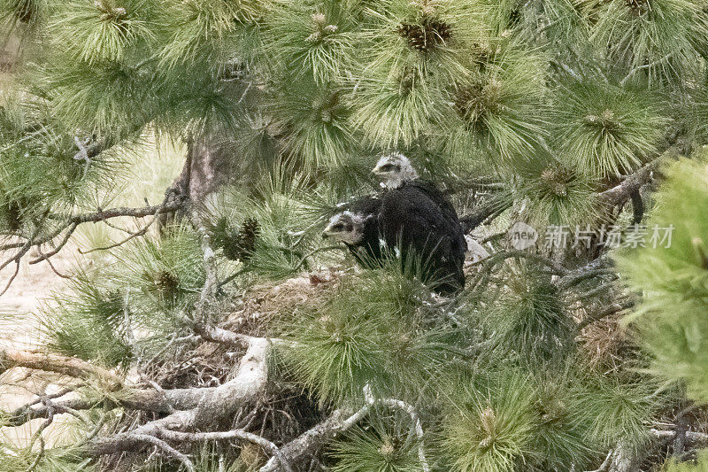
| the pine cone seen at x=426, y=34 depth estimate (feet) | 9.0 |
| the point at x=0, y=82 depth estimate (feet) | 12.5 |
| the dead branch seen at x=203, y=407 depth estimate (feet) | 10.8 |
